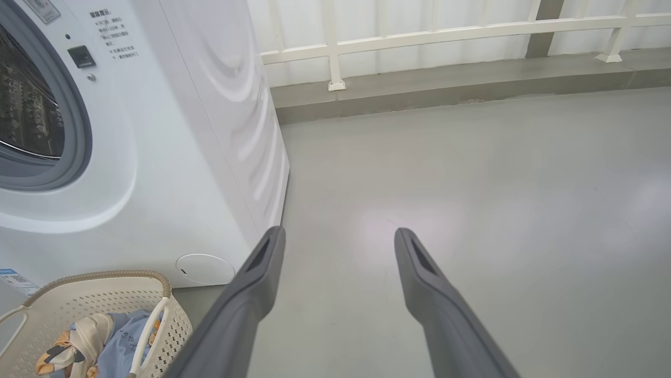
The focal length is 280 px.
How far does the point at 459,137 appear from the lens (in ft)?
2.711

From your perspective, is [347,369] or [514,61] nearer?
[347,369]

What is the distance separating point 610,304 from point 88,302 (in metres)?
0.866

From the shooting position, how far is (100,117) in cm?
31.8

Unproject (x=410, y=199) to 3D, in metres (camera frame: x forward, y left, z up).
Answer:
(0.654, -0.178, -0.026)

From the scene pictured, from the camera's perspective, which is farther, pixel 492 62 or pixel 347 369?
pixel 492 62

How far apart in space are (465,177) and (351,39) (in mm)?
693

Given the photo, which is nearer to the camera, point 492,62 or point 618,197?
point 618,197

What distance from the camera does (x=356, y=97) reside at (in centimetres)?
99.8

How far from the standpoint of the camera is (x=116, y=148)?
0.344m

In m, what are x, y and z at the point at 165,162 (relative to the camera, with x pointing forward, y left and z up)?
(0.336, 0.210, 0.032)

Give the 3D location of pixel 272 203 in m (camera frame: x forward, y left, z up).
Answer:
(0.599, 0.135, -0.032)

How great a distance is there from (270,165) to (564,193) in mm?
645

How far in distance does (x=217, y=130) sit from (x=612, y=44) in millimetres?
1304

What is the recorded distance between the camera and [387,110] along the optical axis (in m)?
1.020

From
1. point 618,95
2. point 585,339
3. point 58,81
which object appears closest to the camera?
point 58,81

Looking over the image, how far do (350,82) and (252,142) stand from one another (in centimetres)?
75.3

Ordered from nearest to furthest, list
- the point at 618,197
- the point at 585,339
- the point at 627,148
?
the point at 585,339 < the point at 618,197 < the point at 627,148

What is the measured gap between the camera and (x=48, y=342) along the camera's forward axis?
0.439m

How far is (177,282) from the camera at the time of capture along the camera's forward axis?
1.657 feet

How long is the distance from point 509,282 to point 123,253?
2.138ft

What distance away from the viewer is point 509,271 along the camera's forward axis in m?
0.479

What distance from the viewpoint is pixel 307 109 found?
102.5 cm
